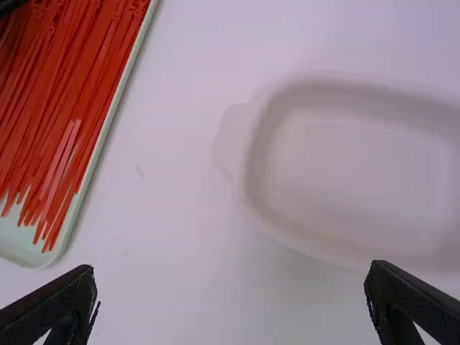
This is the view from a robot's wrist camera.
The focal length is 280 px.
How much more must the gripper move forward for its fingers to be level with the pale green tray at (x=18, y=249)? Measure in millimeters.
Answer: ~158 millimeters
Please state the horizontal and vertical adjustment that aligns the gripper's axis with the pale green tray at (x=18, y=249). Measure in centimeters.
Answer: left 22.4 centimeters, then down 12.4 centimeters
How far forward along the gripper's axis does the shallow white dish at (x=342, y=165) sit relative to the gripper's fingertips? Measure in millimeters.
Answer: ~156 millimeters
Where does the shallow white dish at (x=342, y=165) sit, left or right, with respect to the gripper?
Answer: right
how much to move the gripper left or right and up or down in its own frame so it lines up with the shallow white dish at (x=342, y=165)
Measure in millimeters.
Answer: right 97 millimeters, then down 27 millimeters
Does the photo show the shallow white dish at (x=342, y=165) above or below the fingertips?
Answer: above
